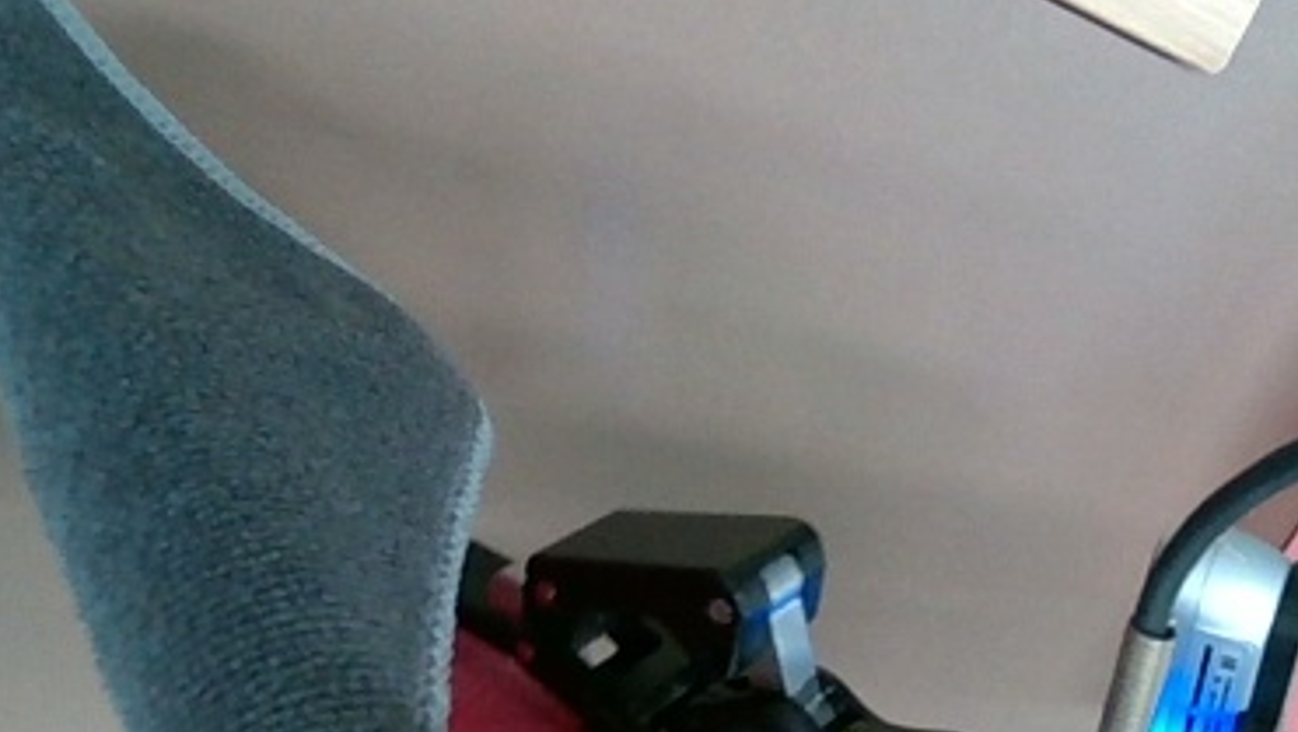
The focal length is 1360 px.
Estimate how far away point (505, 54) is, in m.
0.44
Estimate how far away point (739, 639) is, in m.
0.28
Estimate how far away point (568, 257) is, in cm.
48.8
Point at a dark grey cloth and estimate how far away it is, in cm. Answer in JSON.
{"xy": [257, 446], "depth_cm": 23.3}
